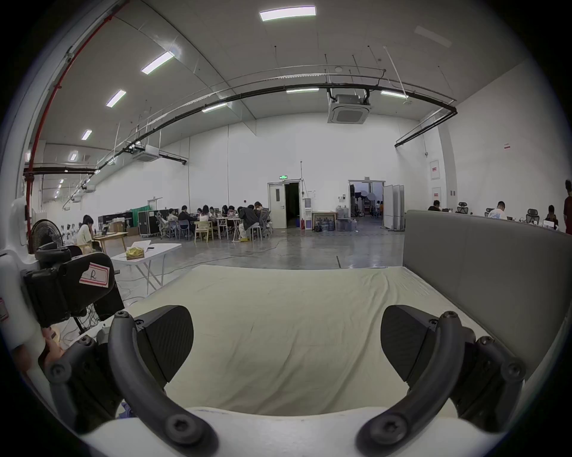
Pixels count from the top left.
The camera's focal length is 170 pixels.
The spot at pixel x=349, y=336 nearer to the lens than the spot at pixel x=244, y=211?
yes

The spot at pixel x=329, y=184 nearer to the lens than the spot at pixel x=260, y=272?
no

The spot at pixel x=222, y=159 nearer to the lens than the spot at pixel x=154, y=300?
no

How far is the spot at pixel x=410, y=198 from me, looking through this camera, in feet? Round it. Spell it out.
twenty-one feet

